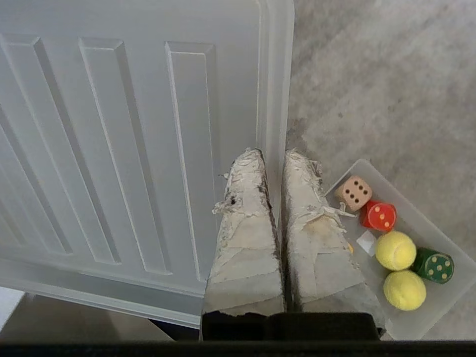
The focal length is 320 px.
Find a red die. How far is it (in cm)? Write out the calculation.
Position in the image: (379, 214)
Edge pixels: (375, 229), (381, 202)
Apparent size = √((381 − 375)² + (229 − 202)²) = 28 px
Real size ≈ 4.5 cm
Distance = focal length × real size / apparent size = 320 × 4.5 / 28 = 51.4 cm
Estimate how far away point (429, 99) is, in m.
0.591
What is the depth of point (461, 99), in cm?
58.6
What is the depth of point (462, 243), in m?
0.561
